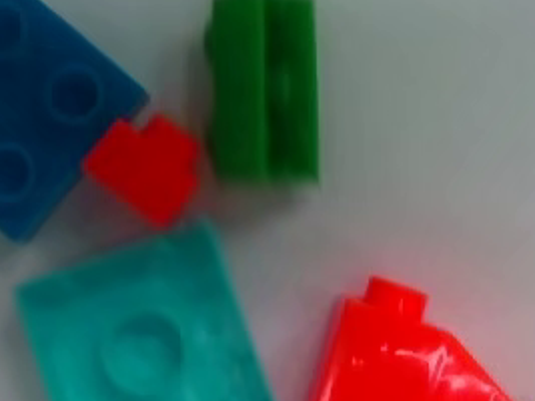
Sweeping a sheet leftward across the whole view, which ends up covered last: the tiny red cube at (x=149, y=167) or the green narrow brick at (x=263, y=83)?
The tiny red cube
If this photo were rotated 90 degrees clockwise, would the red wedge-shaped block at (x=423, y=397) end up above or below the blue four-stud square brick at (x=5, y=99)?
Below
To widen the gap between the blue four-stud square brick at (x=5, y=99) and the green narrow brick at (x=263, y=83) by nudging only the green narrow brick at (x=263, y=83), which side of the green narrow brick at (x=263, y=83) do you touch, right or left, in the camera's view?
Left
Suppose you stand behind the camera facing the same way. Which shoulder, left or right, is the tiny red cube at (x=149, y=167) farther from?
Right
